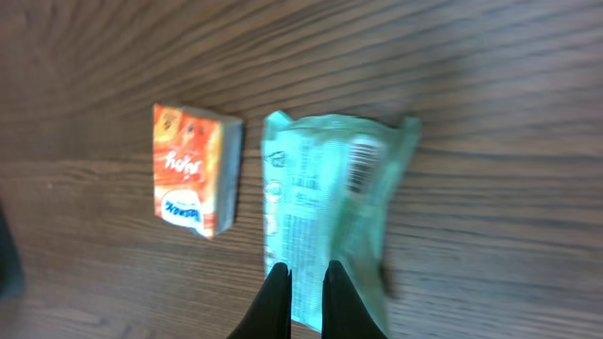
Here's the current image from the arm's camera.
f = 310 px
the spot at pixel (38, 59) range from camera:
25.2cm
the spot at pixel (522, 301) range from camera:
15.3cm
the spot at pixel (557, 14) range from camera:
12.3cm
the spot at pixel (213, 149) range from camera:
17.2cm
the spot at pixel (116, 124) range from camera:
23.5cm
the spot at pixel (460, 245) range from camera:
15.8cm
